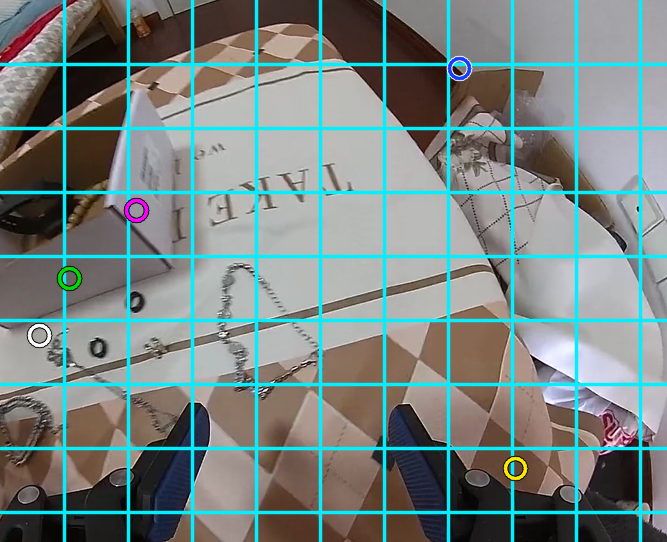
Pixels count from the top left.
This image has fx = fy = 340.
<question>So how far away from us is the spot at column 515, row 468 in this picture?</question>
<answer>14.6 cm</answer>
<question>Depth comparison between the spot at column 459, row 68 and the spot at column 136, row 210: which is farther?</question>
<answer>The spot at column 459, row 68</answer>
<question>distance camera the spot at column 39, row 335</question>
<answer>18.6 cm</answer>
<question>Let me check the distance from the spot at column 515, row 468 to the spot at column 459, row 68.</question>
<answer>107.8 cm</answer>
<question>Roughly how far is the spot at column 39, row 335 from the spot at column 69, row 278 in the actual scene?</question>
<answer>7.5 cm</answer>
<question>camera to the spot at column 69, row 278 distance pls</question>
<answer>16.8 cm</answer>
